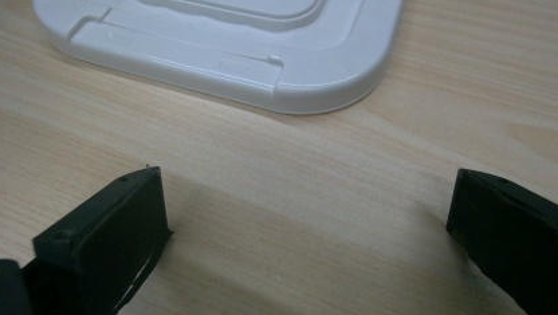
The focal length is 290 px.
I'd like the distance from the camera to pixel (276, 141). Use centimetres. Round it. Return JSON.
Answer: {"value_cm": 11}
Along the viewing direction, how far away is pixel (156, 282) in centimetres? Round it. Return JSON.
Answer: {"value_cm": 9}
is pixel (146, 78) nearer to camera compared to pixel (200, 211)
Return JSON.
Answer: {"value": false}
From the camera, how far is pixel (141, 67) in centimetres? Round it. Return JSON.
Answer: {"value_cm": 12}
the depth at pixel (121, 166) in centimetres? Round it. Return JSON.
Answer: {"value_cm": 11}
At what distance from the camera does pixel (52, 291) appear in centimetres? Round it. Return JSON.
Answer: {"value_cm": 5}
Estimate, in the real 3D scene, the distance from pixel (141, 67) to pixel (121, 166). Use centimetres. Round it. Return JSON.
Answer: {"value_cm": 4}
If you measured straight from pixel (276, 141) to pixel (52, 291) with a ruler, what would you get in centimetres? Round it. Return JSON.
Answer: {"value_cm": 8}
